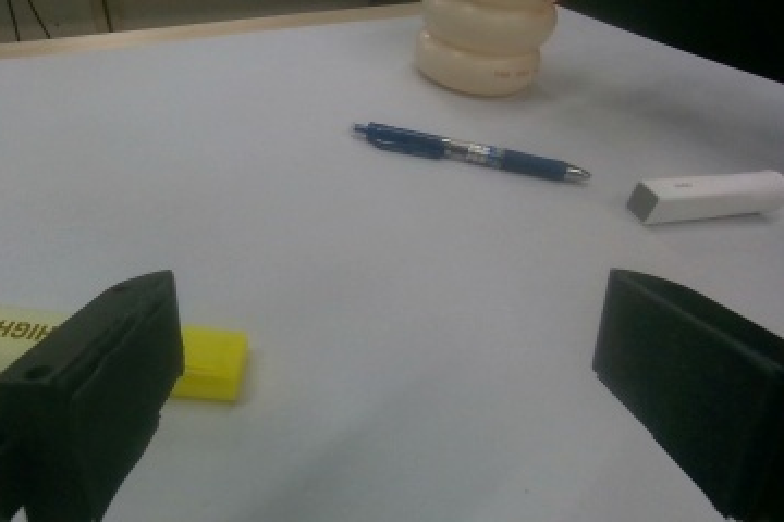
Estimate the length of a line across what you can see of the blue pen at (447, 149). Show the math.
Physical size ~ 14.6 cm
Endpoints: (353, 131), (590, 178)
Size in the image = sqrt((590 - 353)**2 + (178 - 131)**2) = 242 px
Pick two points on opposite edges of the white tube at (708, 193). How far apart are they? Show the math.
Physical size ~ 2.4 cm
Endpoints: (707, 177), (710, 218)
Size in the image = sqrt((710 - 707)**2 + (218 - 177)**2) = 41 px
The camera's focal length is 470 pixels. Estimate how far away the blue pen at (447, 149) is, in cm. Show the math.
Distance = focal length * physical size / size in the image = 470 * 14.6 / 242 = 28.4 cm
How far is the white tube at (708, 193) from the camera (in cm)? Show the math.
Distance = focal length * physical size / size in the image = 470 * 2.4 / 41 = 27.5 cm
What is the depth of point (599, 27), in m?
0.545
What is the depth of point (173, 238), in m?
0.215
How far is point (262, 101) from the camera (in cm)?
32.4
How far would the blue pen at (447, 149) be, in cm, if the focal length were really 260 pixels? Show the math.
Distance = focal length * physical size / size in the image = 260 * 14.6 / 242 = 15.7 cm
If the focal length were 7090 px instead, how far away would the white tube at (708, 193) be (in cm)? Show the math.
Distance = focal length * physical size / size in the image = 7090 * 2.4 / 41 = 415.0 cm
